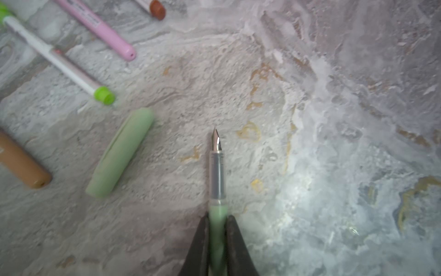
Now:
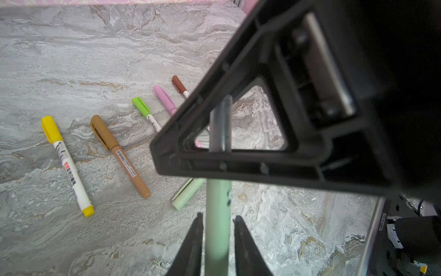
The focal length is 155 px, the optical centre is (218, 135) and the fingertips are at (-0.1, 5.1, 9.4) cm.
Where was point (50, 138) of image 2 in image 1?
out of view
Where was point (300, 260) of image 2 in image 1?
[401, 231]
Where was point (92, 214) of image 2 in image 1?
out of view
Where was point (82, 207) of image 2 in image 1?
out of view
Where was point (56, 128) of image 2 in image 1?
out of view
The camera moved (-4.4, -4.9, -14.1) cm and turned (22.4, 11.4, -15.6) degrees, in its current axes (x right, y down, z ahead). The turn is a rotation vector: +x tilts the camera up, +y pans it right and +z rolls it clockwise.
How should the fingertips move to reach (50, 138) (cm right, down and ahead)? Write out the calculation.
Same point in image 1: out of view, so can't triangulate
Estimated depth: about 19.9 cm
Right of the camera = (x - centre x) * depth / focal length = (50 - 218) * 19.9 / 155 = -21.6 cm
Down from the camera = (y - centre y) * depth / focal length = (138 - 135) * 19.9 / 155 = 0.4 cm
From the fingertips = (right, down, depth) - fingertips = (-21.6, 0.4, 19.9) - (-0.1, 5.1, 9.4) = (-21.5, -4.7, 10.5) cm
Between the fingers? no
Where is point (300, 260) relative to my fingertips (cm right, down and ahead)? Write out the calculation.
Same point in image 1: (401, 231)
Lens distortion: small
With the camera's turn undone = (401, 231) rotated by (-22.4, -11.4, 15.6) degrees = (357, 371)
Parallax in y = 371 - 260 = 111 px
Pixels from centre = 371 - 135 = 236 px
Depth = (focal length * move down - pixels from centre * move ahead) / parallax = (155 * (-4.9) - 236 * (-14.1)) / 111 = (-759.5 - (-3327.6)) / 111 = 2568.1 / 111 = 23.1 cm
Right of the camera: about 12.1 cm
Down from the camera: about 17.4 cm
From the fingertips = (right, down, depth) - fingertips = (12.1, 17.4, 23.1) - (-0.1, 5.1, 9.4) = (12.2, 12.3, 13.7) cm
Between the fingers? no
